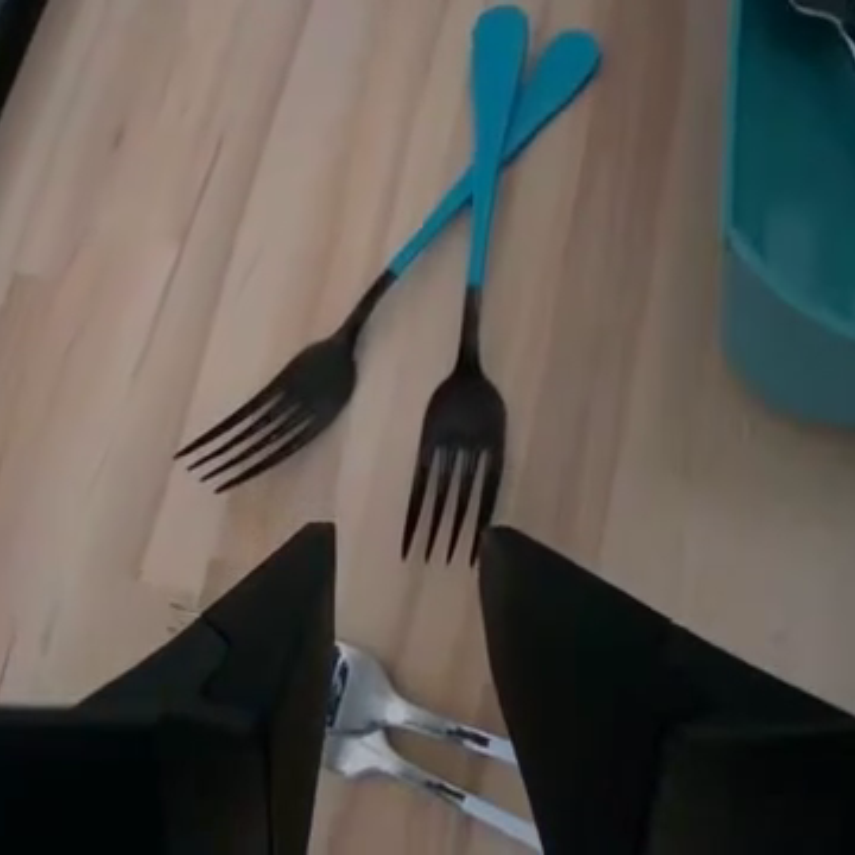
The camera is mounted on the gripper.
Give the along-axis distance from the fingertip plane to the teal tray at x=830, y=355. 6 cm.
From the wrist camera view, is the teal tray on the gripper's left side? No.
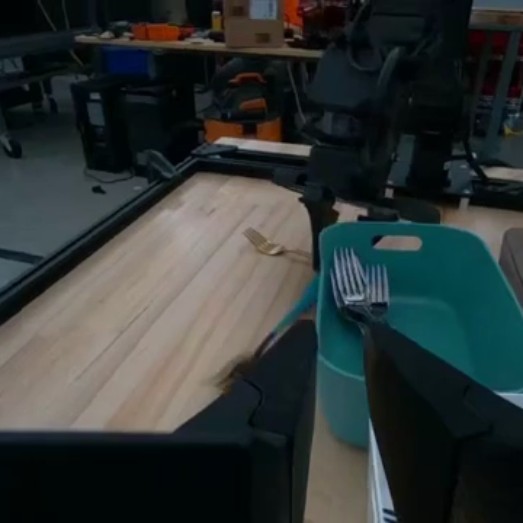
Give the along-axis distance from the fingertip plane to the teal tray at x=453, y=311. 31 cm.
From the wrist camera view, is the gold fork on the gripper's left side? Yes.
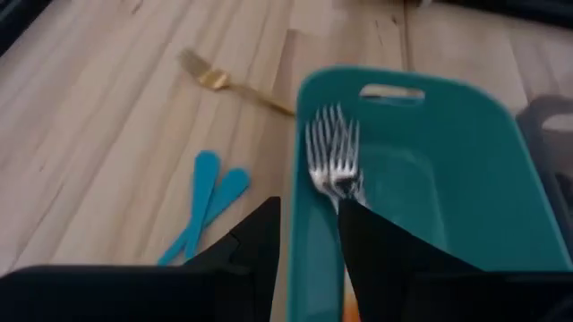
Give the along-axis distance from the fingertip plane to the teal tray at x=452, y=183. 12 cm.
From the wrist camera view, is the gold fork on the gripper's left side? Yes.
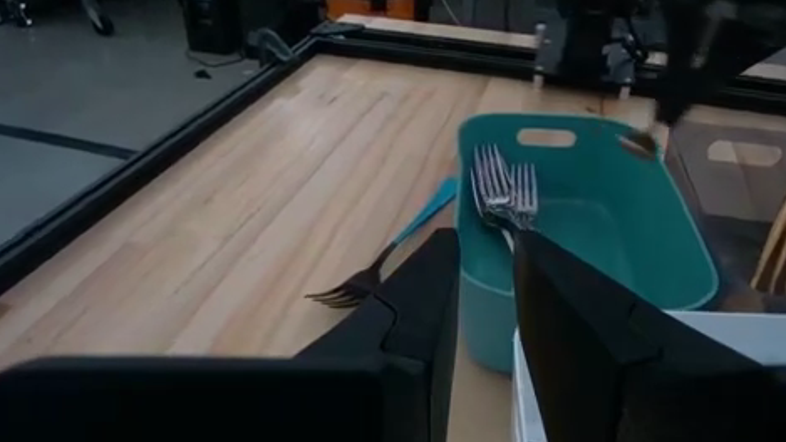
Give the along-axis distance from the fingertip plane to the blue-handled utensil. 22 cm.
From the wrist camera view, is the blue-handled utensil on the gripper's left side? Yes.
